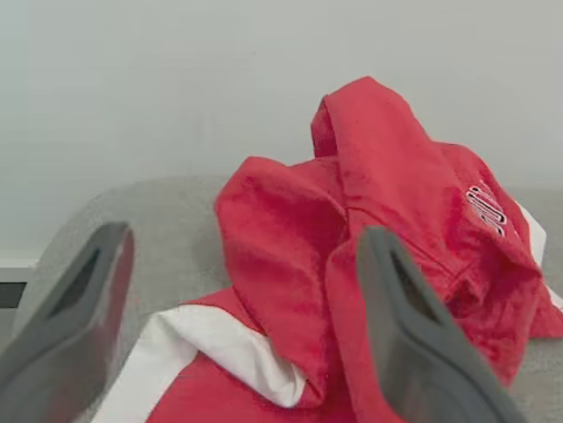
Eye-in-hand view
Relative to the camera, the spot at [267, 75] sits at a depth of 0.60 metres.
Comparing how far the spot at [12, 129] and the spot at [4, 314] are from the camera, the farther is the spot at [4, 314].
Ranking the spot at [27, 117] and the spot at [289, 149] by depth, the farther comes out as the spot at [289, 149].
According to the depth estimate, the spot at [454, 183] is 0.25 metres from the camera.
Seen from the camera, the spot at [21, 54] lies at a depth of 0.52 metres.
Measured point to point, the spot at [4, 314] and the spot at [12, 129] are 0.24 metres apart.
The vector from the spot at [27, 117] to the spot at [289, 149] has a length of 0.28 metres.
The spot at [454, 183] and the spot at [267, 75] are 0.39 metres apart.
